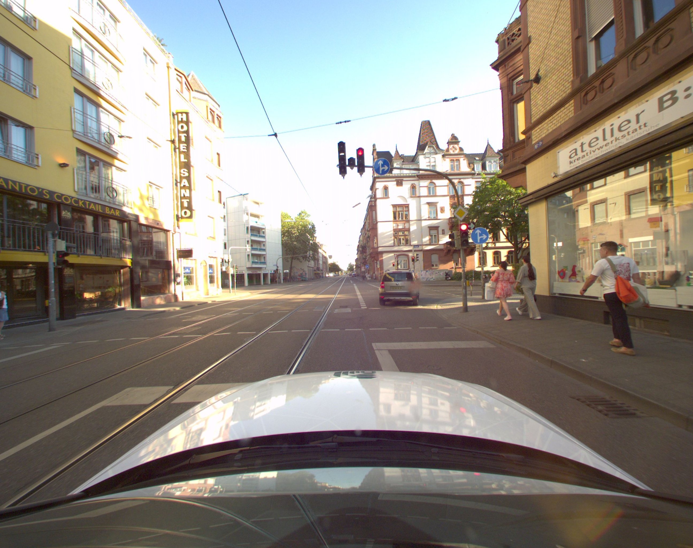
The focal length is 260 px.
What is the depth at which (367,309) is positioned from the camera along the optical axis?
11015mm

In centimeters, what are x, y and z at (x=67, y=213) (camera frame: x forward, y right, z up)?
(1121, -1228, 250)

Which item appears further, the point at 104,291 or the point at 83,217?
the point at 104,291

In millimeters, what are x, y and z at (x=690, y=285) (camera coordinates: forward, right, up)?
(4412, 5777, -224)

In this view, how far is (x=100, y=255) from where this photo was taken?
12278 millimetres

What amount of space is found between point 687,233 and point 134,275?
68.7ft

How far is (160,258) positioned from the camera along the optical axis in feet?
56.8

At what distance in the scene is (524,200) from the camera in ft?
25.7

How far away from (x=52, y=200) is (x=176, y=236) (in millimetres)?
7601

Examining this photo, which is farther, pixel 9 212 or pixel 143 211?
pixel 143 211

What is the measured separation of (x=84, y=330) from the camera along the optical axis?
902 cm

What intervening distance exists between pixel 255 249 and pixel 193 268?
1297 inches

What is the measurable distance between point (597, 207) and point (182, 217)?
73.5ft

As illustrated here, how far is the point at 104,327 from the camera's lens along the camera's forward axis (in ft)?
31.2

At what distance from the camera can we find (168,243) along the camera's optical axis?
58.5ft

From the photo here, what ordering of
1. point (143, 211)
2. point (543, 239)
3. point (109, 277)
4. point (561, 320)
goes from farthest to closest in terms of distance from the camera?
1. point (109, 277)
2. point (143, 211)
3. point (543, 239)
4. point (561, 320)

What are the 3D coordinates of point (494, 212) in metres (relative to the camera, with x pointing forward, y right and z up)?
(29.47, 16.26, 6.75)

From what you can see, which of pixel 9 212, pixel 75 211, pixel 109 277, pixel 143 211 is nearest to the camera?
pixel 9 212

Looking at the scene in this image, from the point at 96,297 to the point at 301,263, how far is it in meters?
61.5

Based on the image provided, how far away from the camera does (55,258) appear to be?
9.24 meters

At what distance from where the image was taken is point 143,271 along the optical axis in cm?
1770

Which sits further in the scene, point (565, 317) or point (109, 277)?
point (109, 277)

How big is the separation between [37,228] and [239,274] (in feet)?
157
